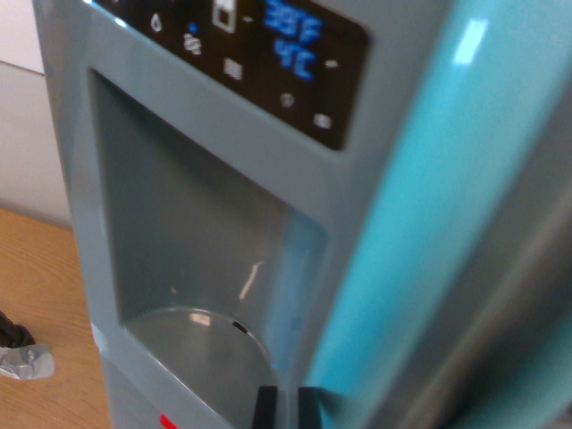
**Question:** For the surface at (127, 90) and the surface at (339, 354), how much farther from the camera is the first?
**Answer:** About 35 millimetres.

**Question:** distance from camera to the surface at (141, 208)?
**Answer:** About 247 millimetres.

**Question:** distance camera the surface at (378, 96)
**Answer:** About 117 millimetres.

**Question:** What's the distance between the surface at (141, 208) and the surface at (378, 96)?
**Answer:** About 157 millimetres.

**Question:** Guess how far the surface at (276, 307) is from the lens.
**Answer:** About 279 millimetres.

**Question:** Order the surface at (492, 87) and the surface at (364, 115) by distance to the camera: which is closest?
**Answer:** The surface at (492, 87).

